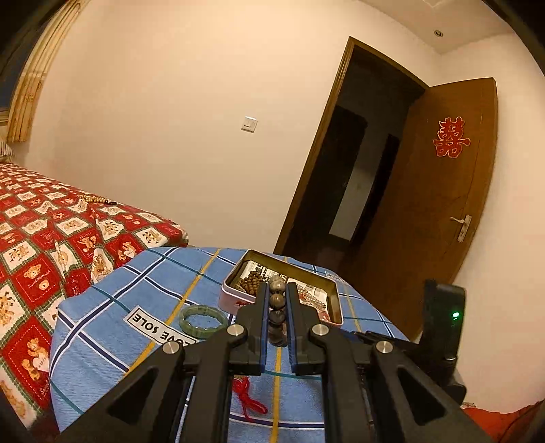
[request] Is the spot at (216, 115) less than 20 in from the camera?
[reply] no
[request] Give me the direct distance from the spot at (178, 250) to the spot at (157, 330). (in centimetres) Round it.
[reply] 19
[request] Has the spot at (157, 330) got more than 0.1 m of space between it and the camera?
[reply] yes
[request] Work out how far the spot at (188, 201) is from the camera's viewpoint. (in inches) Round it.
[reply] 53
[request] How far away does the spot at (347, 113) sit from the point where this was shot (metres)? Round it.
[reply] 2.55
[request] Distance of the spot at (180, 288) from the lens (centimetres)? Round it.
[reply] 30
